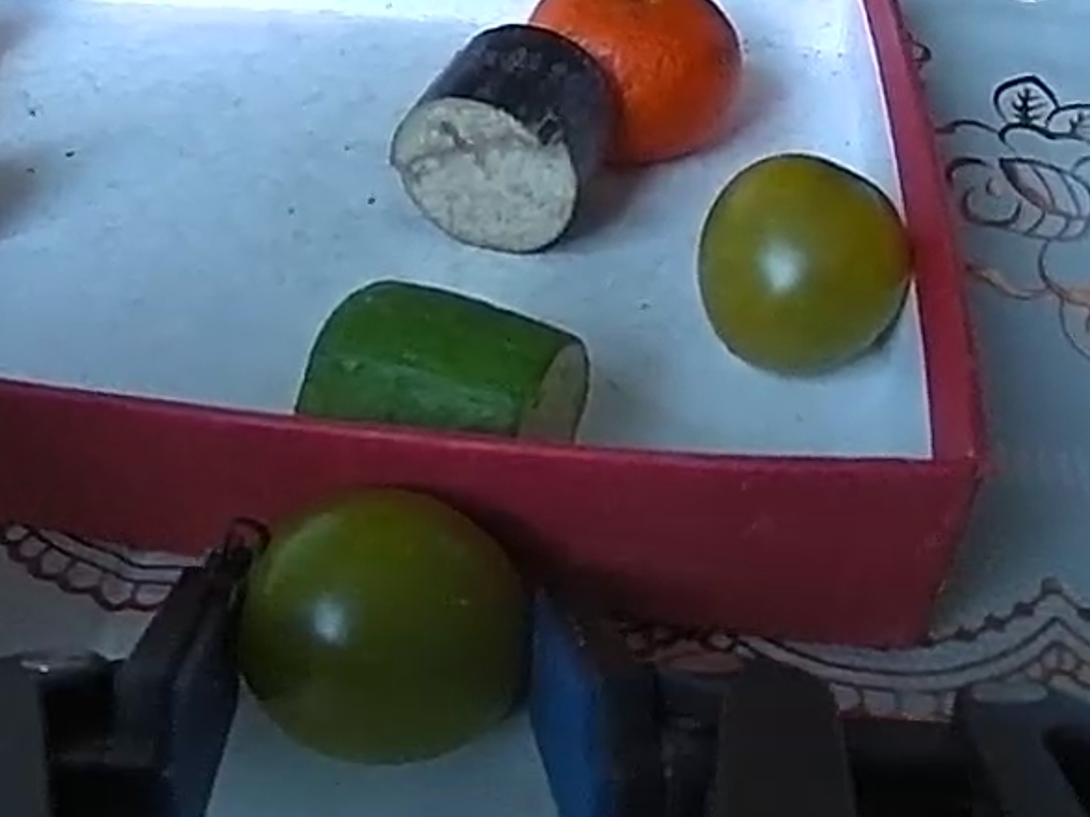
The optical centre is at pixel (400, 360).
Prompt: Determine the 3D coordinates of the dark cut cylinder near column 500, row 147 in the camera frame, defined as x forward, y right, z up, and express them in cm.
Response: (23.3, 2.0, 1.9)

